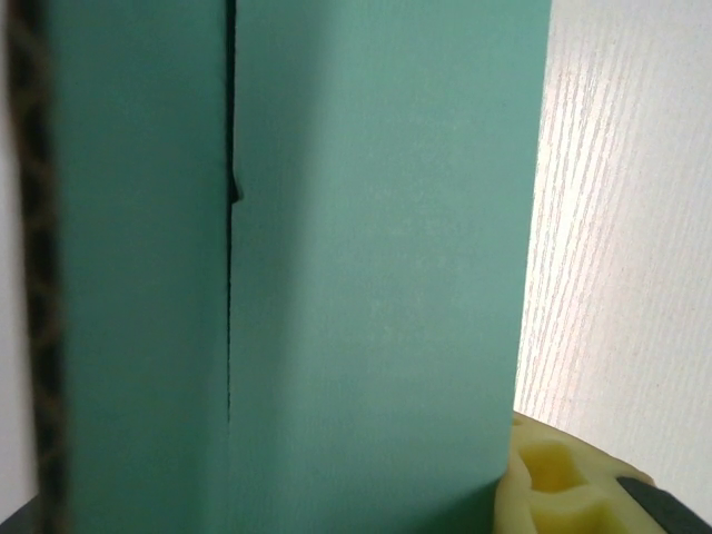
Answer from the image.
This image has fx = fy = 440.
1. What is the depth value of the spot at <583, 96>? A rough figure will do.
15 cm
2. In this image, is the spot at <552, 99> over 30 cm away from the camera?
no
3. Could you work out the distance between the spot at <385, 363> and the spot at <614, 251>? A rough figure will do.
14 cm
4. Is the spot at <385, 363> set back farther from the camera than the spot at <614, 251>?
no
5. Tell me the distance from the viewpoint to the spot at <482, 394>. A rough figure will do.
6 cm
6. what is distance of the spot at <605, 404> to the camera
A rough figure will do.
17 cm
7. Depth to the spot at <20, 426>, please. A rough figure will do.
16 cm
